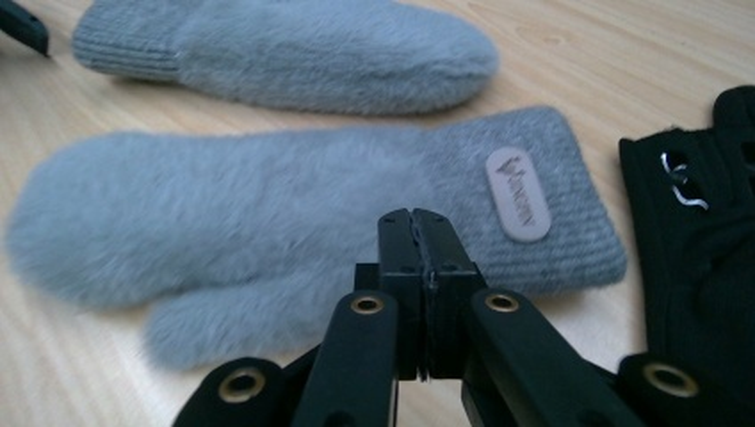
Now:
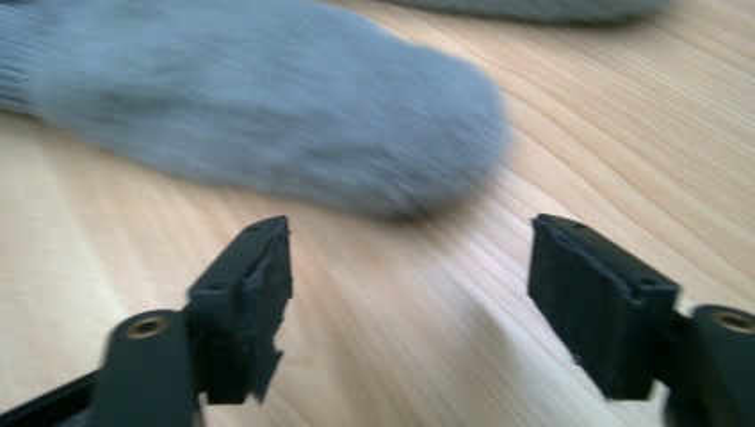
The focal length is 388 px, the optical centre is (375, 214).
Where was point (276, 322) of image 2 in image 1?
on the gripper
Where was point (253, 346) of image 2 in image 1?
on the gripper
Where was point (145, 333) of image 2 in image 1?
on the gripper
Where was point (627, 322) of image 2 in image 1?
on the gripper
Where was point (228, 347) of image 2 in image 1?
on the gripper
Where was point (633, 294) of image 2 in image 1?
on the gripper
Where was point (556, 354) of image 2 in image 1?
out of view
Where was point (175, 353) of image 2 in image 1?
on the gripper
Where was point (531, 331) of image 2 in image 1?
out of view
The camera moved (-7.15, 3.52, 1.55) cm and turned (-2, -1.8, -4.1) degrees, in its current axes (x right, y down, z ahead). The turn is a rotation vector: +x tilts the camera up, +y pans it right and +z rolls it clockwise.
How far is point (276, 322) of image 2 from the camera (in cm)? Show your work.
Same point in image 1: it moves with the camera, so can't triangulate
Depth by eye ~ 8.3 cm
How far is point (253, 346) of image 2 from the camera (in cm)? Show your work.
Same point in image 1: it moves with the camera, so can't triangulate
Depth by eye ~ 6.8 cm
